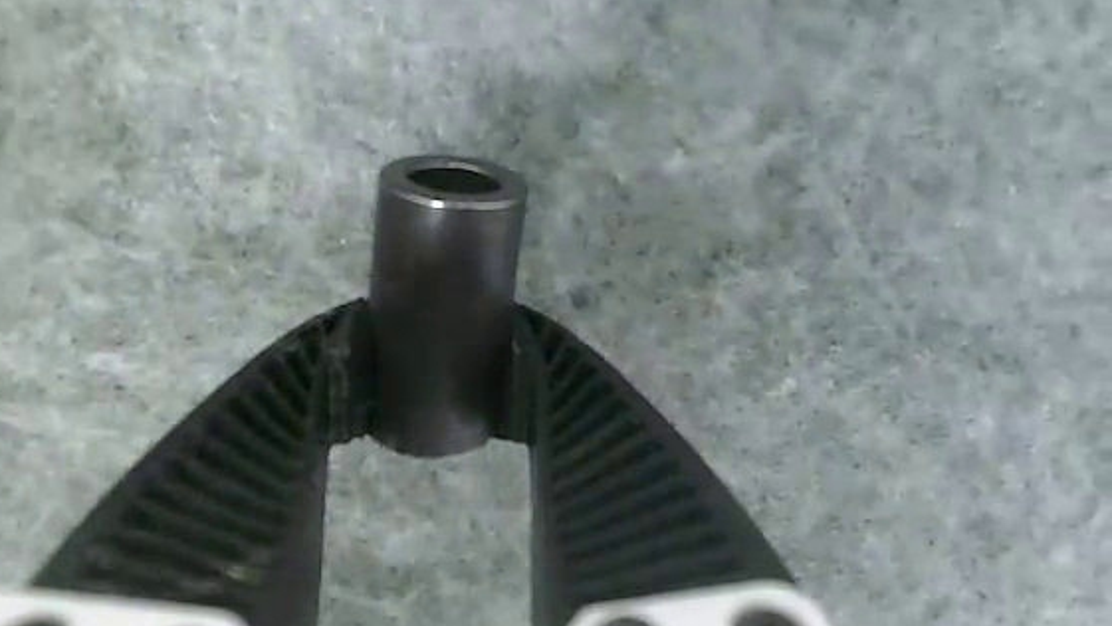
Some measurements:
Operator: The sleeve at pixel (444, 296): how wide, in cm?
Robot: 2.0
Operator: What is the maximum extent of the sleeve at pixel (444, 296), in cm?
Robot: 4.0
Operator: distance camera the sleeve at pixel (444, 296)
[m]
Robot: 0.112
